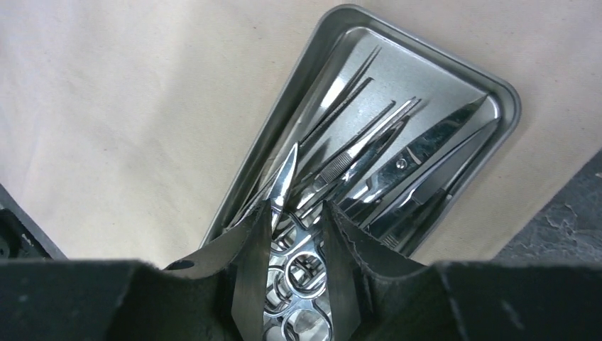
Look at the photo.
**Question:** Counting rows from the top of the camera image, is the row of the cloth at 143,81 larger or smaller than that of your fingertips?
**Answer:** Smaller.

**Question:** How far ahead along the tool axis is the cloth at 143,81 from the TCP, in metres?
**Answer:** 0.099 m.

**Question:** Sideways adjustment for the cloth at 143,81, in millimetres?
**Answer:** Left: 106 mm.

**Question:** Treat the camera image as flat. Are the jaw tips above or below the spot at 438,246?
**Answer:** Above.

